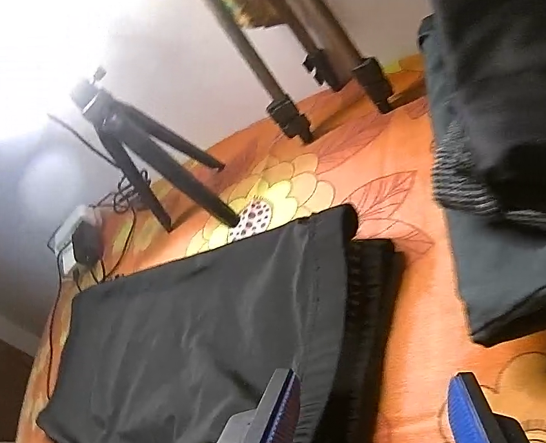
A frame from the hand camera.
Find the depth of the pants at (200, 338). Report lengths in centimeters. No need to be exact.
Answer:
29 cm
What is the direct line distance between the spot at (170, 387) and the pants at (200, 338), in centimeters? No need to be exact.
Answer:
5 cm
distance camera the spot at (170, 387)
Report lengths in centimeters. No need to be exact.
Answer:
28 cm
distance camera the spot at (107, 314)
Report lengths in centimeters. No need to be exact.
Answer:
45 cm
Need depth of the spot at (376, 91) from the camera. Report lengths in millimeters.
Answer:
315 mm
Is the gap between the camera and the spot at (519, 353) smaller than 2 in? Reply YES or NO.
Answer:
NO
